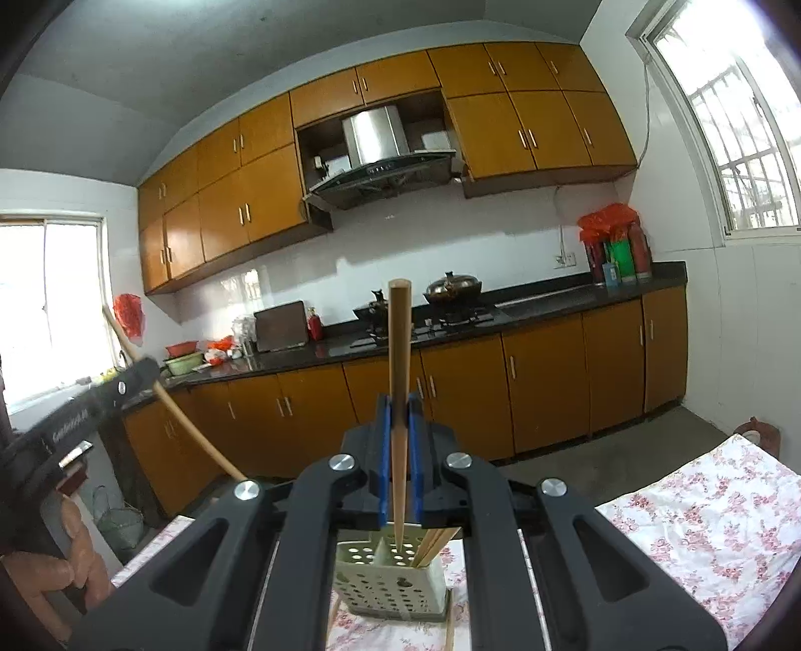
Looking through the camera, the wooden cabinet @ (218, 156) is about 1.591m away.
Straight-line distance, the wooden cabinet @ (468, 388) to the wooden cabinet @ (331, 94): 1.839m.
